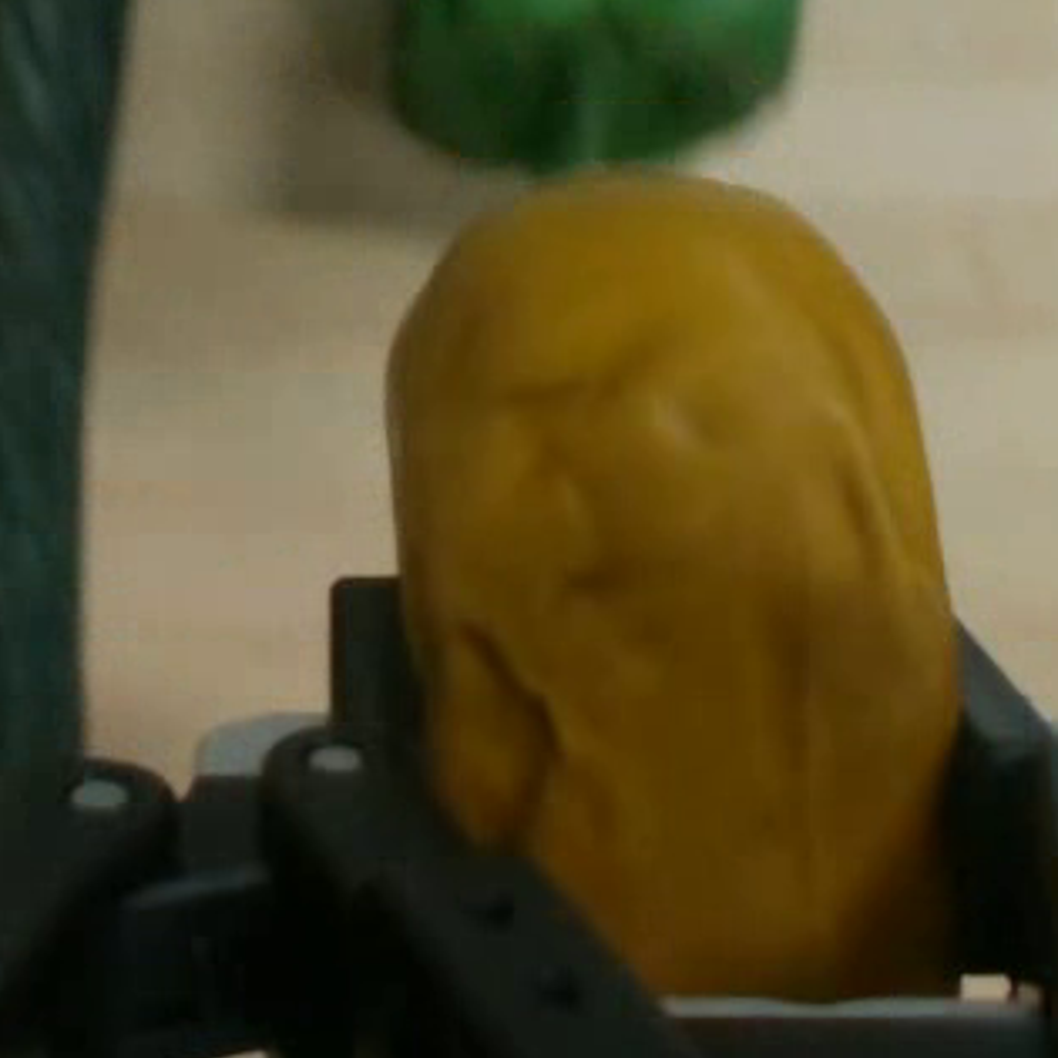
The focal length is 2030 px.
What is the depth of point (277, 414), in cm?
34.7
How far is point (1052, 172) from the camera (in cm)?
35.8
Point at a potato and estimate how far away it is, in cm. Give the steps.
Position in the image: (680, 572)
Edges: (407, 620), (942, 566)
Span in pixels = sqrt((942 - 407)^2 + (620 - 566)^2) = 538 px
Physical span: about 3.7 cm
Depth = focal length * physical span / span in pixels = 2030 * 3.7 / 538 = 14.0 cm
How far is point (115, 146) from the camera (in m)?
0.349
